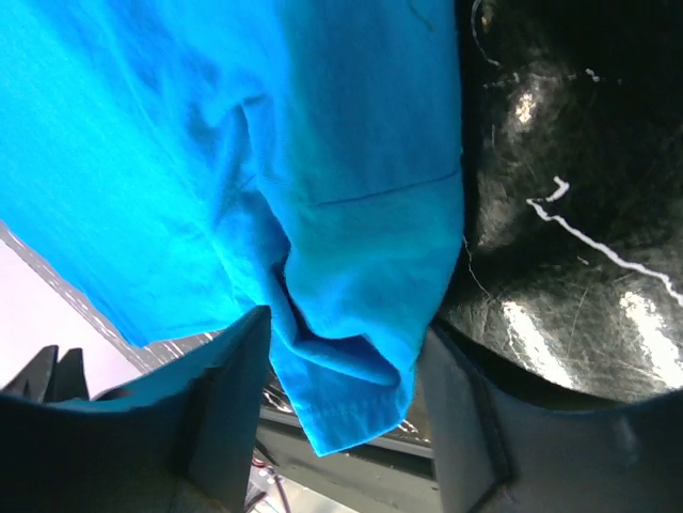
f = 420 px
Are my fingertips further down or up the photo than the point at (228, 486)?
In the photo, the fingertips appear further up.
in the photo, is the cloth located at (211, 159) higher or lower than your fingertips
In the photo, the cloth located at (211, 159) appears higher than the fingertips.
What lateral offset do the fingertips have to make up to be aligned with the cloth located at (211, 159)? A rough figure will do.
Estimate: 4 cm left.
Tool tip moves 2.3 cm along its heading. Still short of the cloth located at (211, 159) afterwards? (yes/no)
yes
